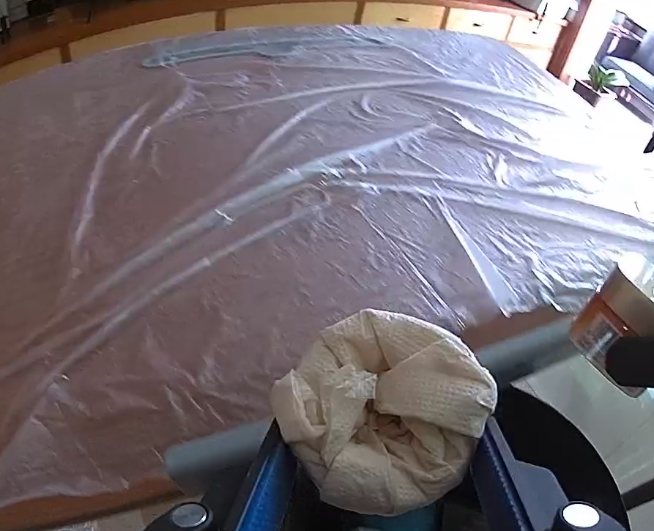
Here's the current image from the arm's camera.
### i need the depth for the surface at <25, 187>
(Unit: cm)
I'd estimate 26.7 cm.

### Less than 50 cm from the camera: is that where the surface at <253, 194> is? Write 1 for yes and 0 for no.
1

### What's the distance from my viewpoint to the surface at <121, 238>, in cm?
It's 23.9 cm away.

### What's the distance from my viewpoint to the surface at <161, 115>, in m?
Looks like 0.329 m.

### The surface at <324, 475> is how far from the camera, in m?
Roughly 0.097 m.

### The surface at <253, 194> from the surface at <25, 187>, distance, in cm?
17.3 cm or so.

